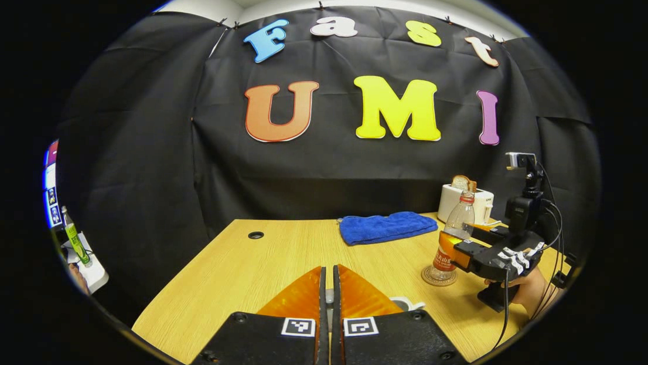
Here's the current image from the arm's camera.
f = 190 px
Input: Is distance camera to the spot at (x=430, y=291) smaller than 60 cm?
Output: yes
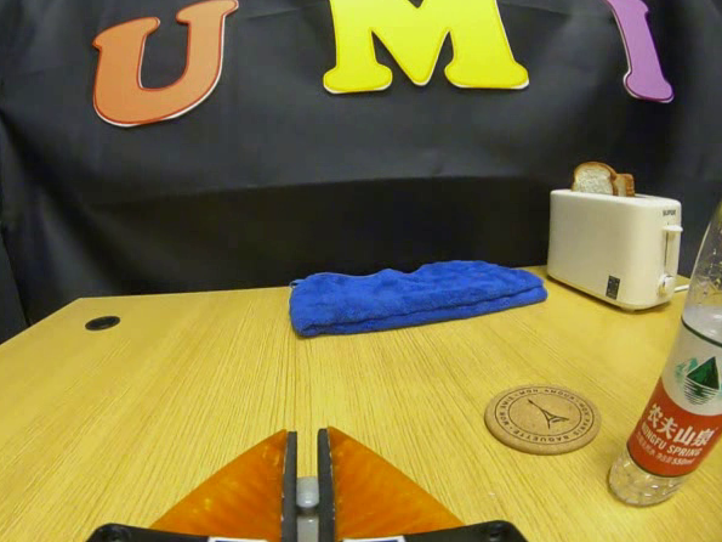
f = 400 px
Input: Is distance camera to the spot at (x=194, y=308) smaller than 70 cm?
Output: yes
